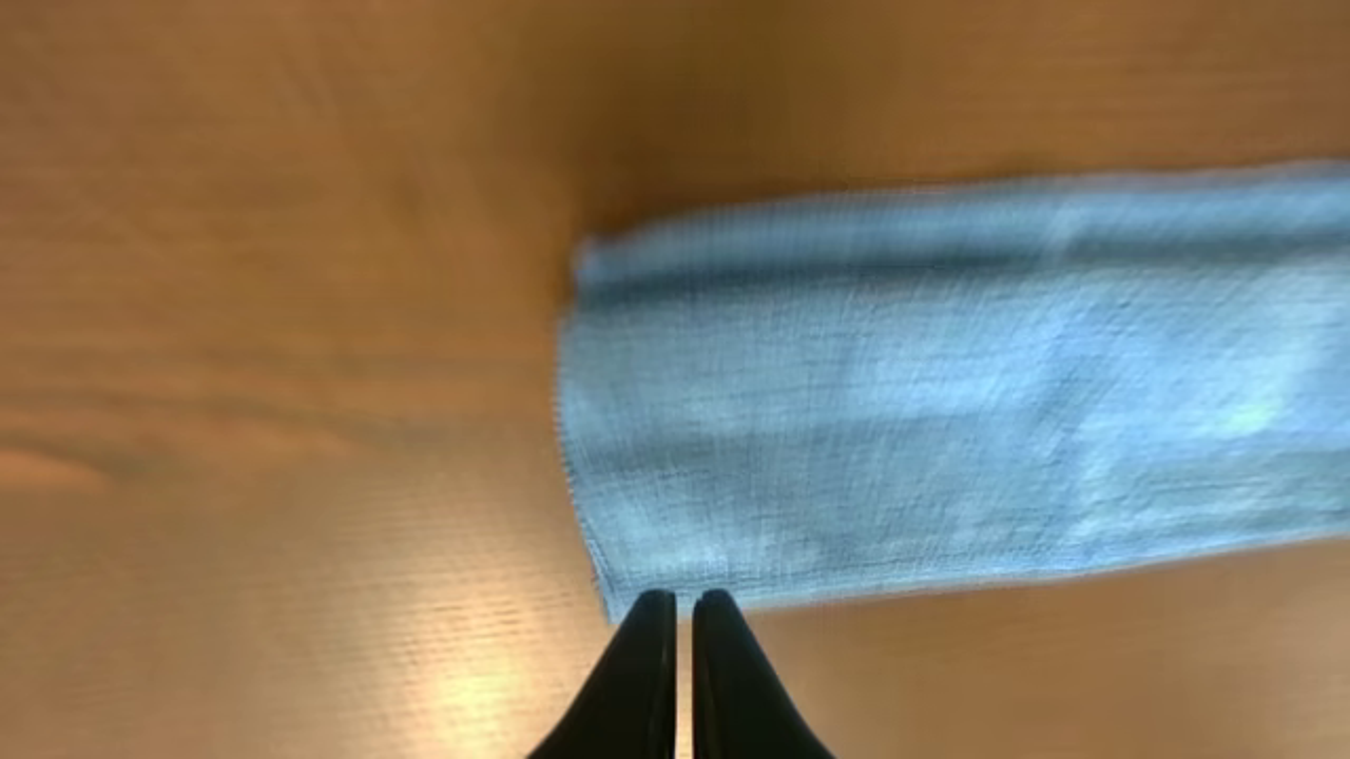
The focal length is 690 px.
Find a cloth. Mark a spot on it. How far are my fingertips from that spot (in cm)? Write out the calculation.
Where the fingertips would meet: at (675, 622), depth ≈ 9.5 cm
Cloth: at (986, 382), depth ≈ 21.9 cm
Ahead = object depth − fingertip depth = 21.9 − 9.5 = 12.4 cm
Right of the fingertips ≈ 9.8 cm
Down from the fingertips ≈ -3.3 cm
Total distance = √(ahead² + right² + down²) = √(12.4² + 9.8² + (-3.3)²) = 16.1 cm
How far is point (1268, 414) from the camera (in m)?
0.24
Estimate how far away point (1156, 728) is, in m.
0.24
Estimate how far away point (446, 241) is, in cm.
20.8
